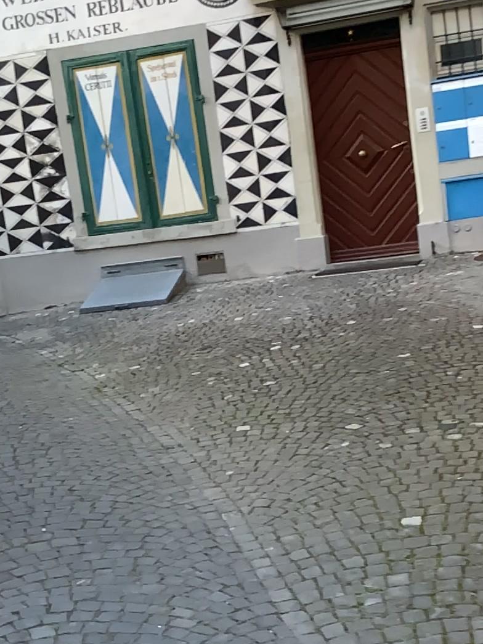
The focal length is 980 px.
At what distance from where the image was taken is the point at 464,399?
15.6 ft

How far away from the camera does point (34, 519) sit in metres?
3.98

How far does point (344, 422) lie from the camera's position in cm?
480

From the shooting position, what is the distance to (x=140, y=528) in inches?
150

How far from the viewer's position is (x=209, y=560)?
3.44 m

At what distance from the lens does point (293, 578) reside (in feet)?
10.6

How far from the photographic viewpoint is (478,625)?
2718mm
